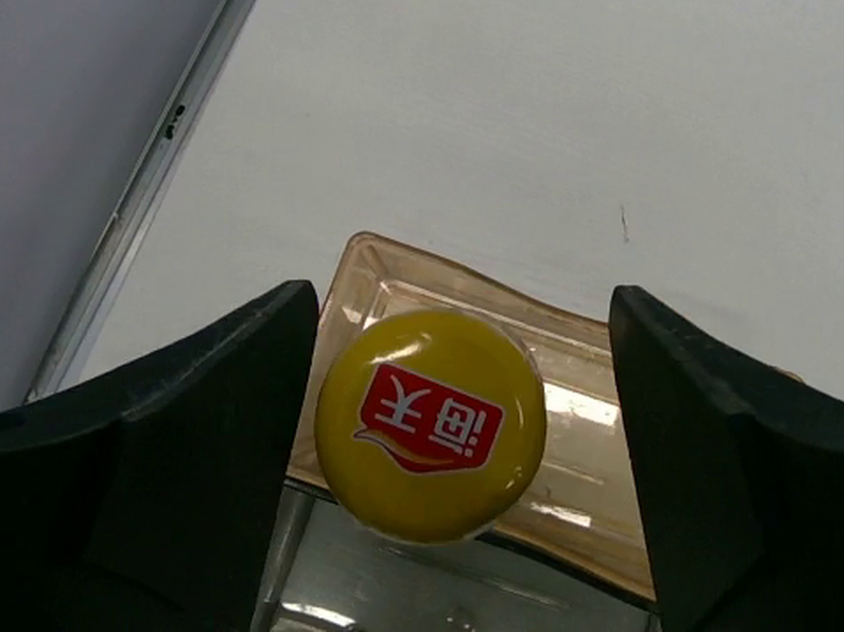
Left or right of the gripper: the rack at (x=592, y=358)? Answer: Right.
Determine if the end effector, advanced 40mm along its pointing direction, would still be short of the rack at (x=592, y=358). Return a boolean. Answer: True
